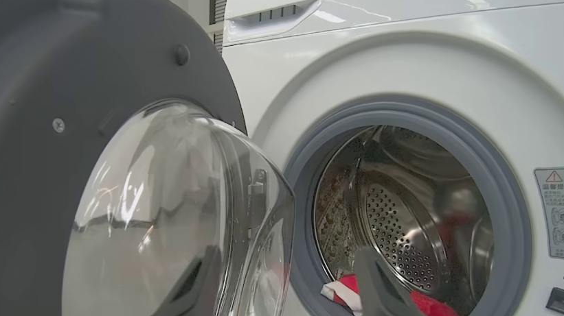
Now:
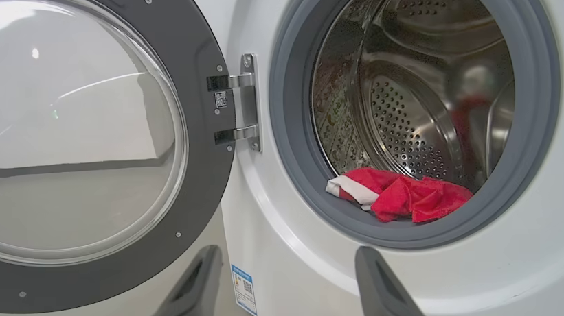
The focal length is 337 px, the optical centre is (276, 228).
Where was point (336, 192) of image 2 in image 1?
[331, 296]
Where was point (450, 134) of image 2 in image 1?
[437, 243]
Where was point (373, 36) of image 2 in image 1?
[372, 150]
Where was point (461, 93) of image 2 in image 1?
[448, 210]
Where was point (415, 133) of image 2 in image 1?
[405, 237]
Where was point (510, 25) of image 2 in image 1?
[490, 193]
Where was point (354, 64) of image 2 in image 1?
[353, 170]
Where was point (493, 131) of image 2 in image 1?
[476, 250]
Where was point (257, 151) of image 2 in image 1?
hidden
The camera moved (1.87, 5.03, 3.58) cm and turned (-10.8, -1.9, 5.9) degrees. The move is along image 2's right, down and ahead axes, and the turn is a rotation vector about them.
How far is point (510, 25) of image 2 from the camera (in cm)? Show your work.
Same point in image 1: (490, 193)
Lens distortion: too large to triangulate
Estimated depth ≈ 26.5 cm
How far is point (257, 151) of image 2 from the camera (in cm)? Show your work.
Same point in image 1: hidden, so can't triangulate
Estimated depth ≈ 54.4 cm
